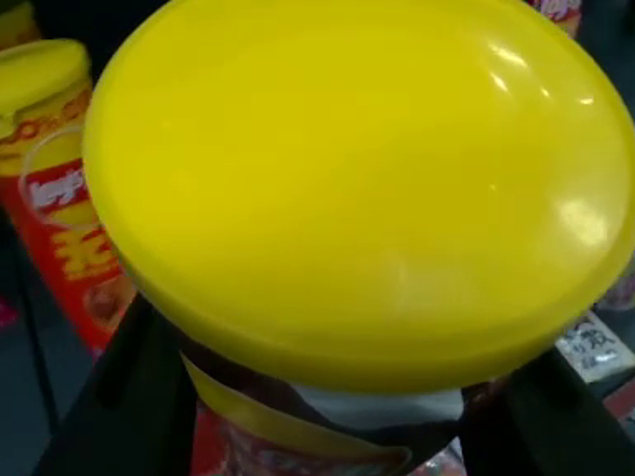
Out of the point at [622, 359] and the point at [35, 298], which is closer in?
point at [35, 298]
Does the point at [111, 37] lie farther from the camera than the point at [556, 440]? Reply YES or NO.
YES.
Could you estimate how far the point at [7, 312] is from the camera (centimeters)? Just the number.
42
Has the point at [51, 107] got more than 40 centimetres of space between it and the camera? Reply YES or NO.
NO.
